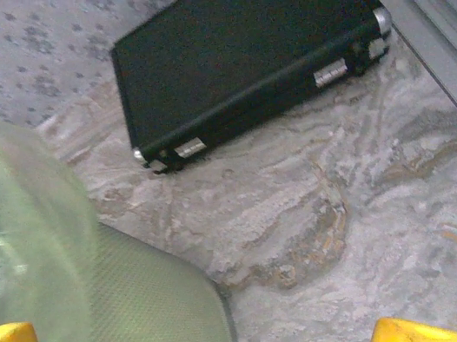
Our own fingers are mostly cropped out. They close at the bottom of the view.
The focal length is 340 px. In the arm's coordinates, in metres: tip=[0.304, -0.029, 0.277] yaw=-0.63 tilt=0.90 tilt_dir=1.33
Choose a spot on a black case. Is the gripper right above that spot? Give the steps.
Black case: at (213, 67)
Going straight down, the gripper lands at: (328, 336)
Error right in the image ≈ -0.071 m
Error up in the image ≈ 0.286 m
Image right, in the arm's axes = (cos(yaw), sin(yaw)) = (cos(-0.63), sin(-0.63)) = (0.808, -0.589)
Image up, in the arm's axes = (-sin(yaw), cos(yaw)) = (0.589, 0.808)
Move = error right × image right + error up × image up = -0.071 × (0.808, -0.589) + 0.286 × (0.589, 0.808) = (0.111, 0.273) m
Target = tip + move = (0.304, -0.029) + (0.111, 0.273) = (0.415, 0.244) m
Length of the move = √(0.111² + 0.273²) = 0.295 m
Lined up (within 0.02 m)? 0.295 ≥ 0.02, so no
